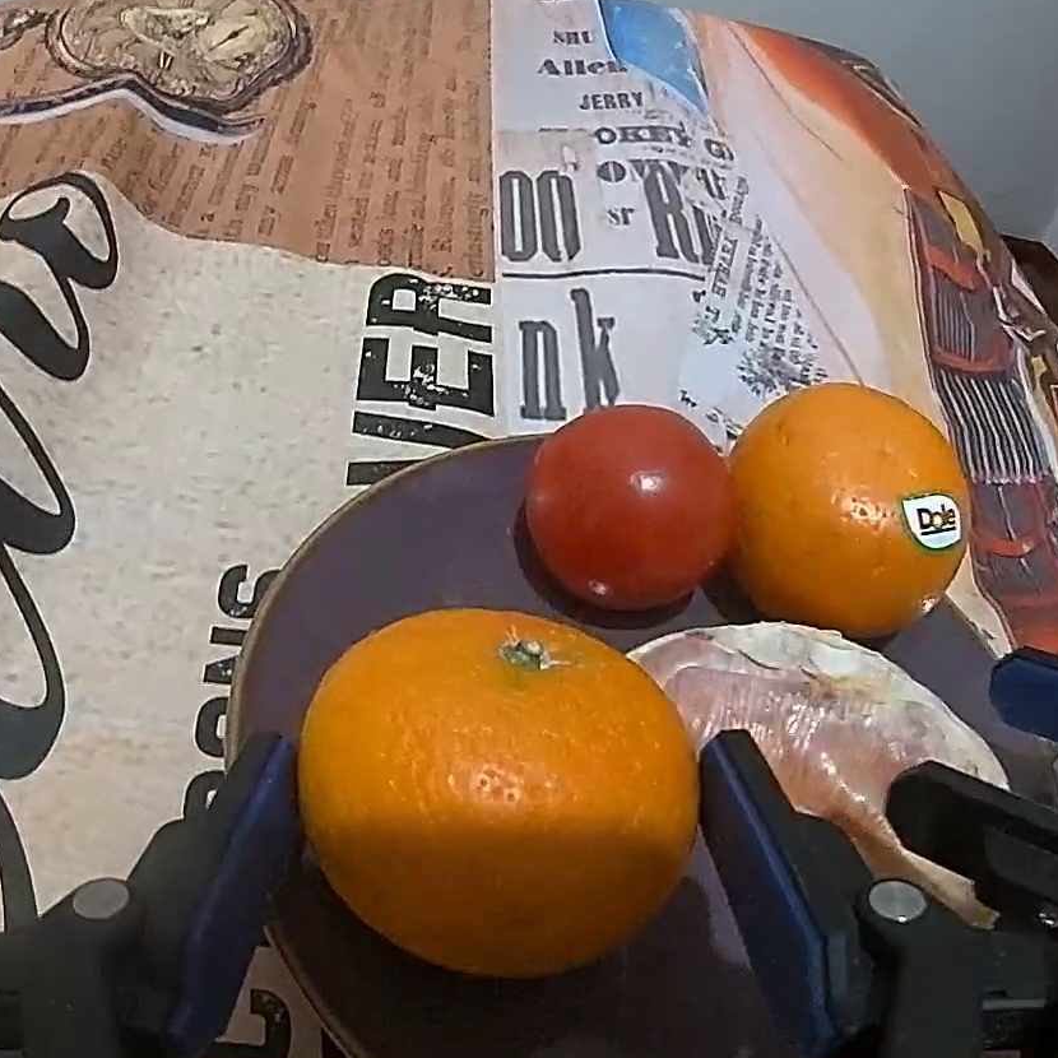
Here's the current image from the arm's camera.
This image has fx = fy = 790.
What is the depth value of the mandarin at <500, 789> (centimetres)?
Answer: 9.8 cm from the camera.
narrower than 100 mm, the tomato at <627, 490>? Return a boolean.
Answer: True
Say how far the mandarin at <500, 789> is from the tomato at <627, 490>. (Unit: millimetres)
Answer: About 87 mm, straight-line.
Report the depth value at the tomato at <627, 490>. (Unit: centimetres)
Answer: Approximately 16.8 cm.
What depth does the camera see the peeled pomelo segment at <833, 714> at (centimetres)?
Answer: Somewhere near 15.8 cm.
